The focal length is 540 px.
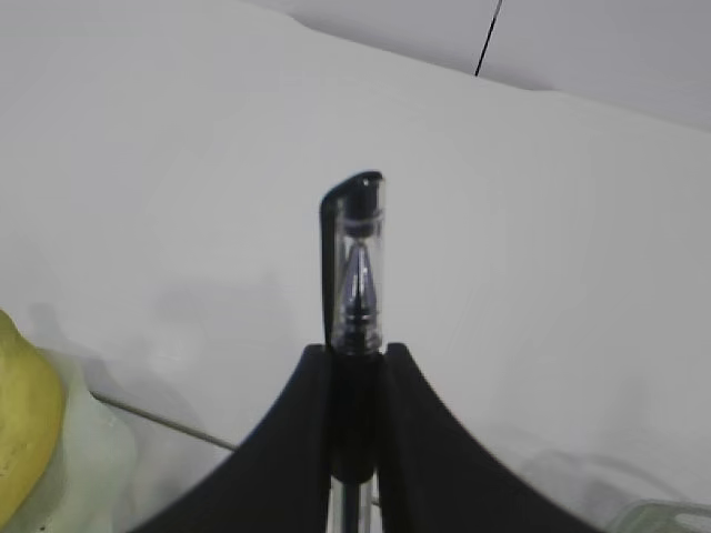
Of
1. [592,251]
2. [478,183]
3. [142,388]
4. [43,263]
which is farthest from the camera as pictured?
[478,183]

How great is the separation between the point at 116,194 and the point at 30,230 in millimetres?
76

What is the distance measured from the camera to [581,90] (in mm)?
736

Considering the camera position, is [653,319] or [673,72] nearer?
[653,319]

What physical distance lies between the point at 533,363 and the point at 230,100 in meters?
0.43

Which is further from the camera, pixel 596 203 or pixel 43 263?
pixel 596 203

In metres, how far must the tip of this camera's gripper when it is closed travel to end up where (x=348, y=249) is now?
0.03

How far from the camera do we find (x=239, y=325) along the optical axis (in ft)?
1.40

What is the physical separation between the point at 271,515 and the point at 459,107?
673 mm

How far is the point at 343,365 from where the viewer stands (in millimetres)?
107

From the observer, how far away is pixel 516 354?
445mm

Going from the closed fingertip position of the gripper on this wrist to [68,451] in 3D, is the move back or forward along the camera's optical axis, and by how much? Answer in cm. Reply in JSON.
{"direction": "forward", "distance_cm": 19.8}

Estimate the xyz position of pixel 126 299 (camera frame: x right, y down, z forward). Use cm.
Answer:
(-18.1, 4.3, 43.1)

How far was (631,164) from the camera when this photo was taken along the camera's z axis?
65.0 centimetres

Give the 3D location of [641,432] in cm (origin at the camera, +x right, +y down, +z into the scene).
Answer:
(21.3, 14.1, 41.2)

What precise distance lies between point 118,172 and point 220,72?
0.21 metres

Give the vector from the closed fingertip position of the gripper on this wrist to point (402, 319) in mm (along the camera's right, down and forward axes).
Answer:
(39, 37, 333)

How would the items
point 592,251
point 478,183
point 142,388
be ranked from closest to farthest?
point 142,388 → point 592,251 → point 478,183

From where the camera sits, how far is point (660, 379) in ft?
1.46

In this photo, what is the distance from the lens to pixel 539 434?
400 mm

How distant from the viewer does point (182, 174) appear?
53.6cm

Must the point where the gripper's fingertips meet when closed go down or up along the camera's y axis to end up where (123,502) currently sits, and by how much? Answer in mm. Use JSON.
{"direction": "down", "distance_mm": 131}

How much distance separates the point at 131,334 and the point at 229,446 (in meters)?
0.12

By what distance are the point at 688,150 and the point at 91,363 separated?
2.302 ft

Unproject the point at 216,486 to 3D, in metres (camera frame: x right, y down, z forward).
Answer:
(-0.018, 0.030, 0.069)

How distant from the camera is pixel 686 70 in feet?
2.22

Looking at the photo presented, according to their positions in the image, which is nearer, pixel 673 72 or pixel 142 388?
pixel 142 388
